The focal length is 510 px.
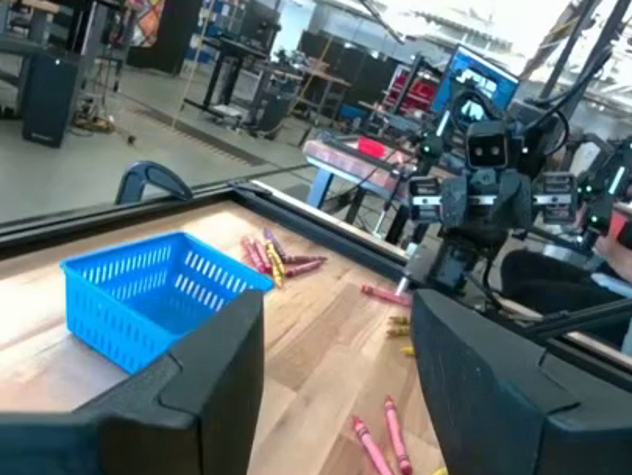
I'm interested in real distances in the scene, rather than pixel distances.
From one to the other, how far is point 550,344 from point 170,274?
53.7 centimetres

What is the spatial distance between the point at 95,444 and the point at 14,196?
9.405 ft

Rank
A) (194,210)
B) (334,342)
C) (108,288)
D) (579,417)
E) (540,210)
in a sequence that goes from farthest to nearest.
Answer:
(194,210) → (540,210) → (334,342) → (108,288) → (579,417)

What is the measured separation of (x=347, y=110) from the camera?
194.96 inches

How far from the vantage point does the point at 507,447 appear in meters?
0.07

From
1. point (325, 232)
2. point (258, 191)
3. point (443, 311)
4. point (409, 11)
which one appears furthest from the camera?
point (409, 11)

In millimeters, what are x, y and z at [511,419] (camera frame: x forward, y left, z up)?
(69, -26, -24)

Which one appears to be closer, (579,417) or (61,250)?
(579,417)

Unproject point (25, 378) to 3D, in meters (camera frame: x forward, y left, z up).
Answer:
(0.321, 0.188, -0.092)

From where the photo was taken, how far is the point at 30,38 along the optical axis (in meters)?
3.46

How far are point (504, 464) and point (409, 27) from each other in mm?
4956

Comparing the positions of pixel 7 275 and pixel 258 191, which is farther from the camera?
pixel 258 191

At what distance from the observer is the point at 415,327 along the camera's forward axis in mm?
103

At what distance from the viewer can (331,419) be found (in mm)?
405

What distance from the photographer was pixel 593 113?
14.117 ft

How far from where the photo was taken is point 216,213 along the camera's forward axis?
74.8 centimetres

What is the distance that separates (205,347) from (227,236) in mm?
613

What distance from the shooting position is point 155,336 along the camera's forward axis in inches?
13.61

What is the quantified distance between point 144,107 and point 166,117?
0.31m

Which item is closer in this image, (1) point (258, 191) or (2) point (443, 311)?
(2) point (443, 311)

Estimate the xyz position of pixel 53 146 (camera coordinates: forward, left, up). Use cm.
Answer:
(334.3, 177.8, 61.8)

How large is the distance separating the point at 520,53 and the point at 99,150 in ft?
11.70

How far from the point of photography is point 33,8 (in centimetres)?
329.8
